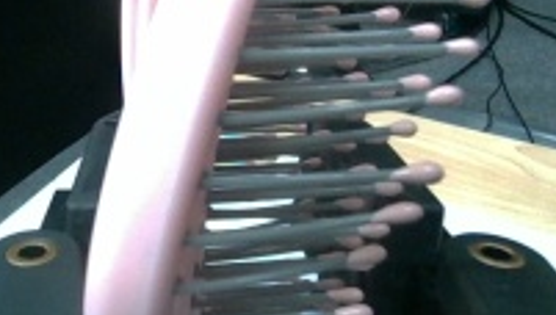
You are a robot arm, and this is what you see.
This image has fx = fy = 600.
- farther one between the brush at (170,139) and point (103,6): Point (103,6)
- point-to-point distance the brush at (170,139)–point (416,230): 3.8 cm
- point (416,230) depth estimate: 8.2 cm
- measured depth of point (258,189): 7.4 cm
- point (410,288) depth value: 8.4 cm
